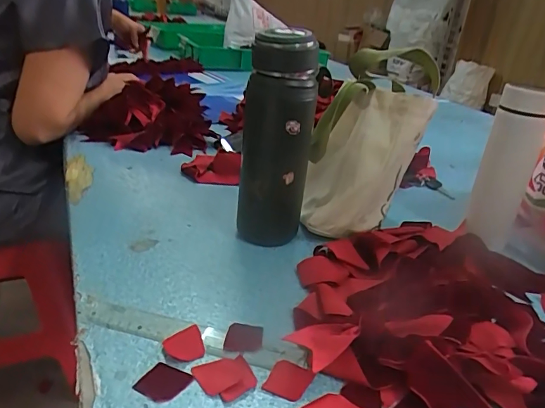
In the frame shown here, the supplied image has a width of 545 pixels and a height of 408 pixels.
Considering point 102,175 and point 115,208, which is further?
point 102,175

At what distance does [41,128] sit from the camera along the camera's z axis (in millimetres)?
785

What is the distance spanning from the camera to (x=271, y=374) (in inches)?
14.60

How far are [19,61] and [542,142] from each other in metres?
0.822

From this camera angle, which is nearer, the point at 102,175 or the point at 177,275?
the point at 177,275

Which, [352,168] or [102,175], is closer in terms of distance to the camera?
[352,168]

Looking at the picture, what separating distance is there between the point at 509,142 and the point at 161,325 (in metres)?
0.475

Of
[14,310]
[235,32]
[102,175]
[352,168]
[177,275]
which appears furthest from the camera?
[235,32]

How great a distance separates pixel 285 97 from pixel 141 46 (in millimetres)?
1054

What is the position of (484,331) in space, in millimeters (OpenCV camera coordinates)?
(203, 122, 418)

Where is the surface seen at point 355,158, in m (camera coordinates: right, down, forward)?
(0.106, -0.058, 0.557)

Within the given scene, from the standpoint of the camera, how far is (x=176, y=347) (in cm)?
38.5

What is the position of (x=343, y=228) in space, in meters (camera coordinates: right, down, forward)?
(0.090, 0.031, 0.556)

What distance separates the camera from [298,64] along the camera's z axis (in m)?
0.455

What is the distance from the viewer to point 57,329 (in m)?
1.011

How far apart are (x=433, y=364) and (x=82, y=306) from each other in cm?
32.7

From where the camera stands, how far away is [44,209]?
87.8 centimetres

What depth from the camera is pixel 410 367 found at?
366mm

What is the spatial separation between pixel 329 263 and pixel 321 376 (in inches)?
5.93

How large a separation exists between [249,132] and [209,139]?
372 mm

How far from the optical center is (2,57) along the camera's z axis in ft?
2.480

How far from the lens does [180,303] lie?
44.4 cm

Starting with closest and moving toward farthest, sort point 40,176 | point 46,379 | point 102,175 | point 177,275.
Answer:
1. point 177,275
2. point 102,175
3. point 40,176
4. point 46,379
